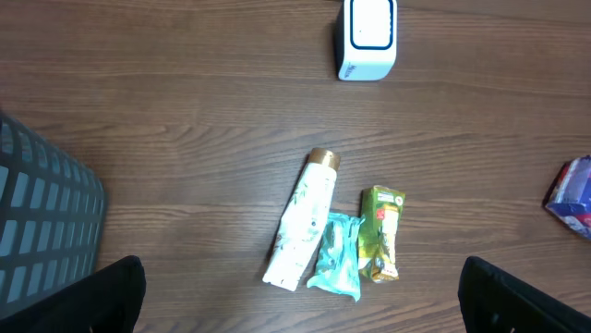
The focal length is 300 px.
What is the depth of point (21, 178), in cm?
22.9
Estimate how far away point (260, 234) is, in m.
0.456
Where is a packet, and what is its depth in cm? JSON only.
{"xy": [335, 277], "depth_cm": 42.5}
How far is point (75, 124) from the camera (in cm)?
44.6
